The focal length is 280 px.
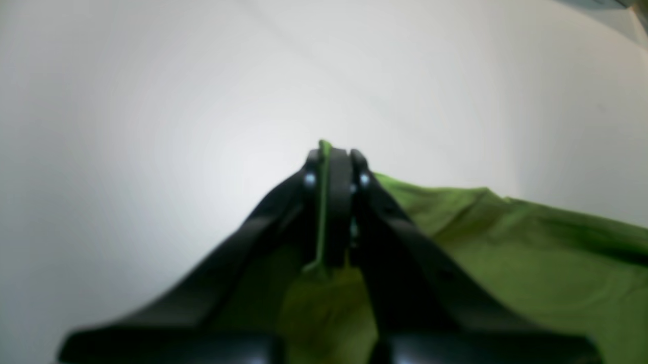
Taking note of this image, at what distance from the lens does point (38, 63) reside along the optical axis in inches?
8.69

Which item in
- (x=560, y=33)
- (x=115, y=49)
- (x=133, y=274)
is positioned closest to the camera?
(x=133, y=274)

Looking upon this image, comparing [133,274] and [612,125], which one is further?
[612,125]

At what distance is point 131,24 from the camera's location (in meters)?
0.251

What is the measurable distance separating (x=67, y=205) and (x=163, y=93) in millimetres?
105

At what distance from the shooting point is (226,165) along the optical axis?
0.211 metres

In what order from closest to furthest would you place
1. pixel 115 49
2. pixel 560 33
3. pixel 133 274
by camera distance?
pixel 133 274
pixel 115 49
pixel 560 33

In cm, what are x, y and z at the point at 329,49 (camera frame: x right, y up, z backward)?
(0.5, 13.2, -27.6)

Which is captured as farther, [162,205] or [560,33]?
[560,33]

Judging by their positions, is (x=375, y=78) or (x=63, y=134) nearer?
(x=63, y=134)

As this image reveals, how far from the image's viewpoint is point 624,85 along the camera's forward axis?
344mm

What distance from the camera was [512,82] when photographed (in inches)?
11.88

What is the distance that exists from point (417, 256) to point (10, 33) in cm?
35.5

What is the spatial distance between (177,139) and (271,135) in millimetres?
71

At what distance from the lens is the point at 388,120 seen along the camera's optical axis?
25.2cm

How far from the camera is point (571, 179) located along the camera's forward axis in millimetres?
262

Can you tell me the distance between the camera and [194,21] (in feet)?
0.866

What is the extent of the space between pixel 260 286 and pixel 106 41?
0.922 ft

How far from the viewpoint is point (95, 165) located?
7.71 inches

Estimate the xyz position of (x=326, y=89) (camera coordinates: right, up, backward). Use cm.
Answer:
(0.3, 8.5, -25.6)

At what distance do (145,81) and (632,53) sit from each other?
0.616 m

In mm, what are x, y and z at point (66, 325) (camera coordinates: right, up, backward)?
(-147, -82, -157)
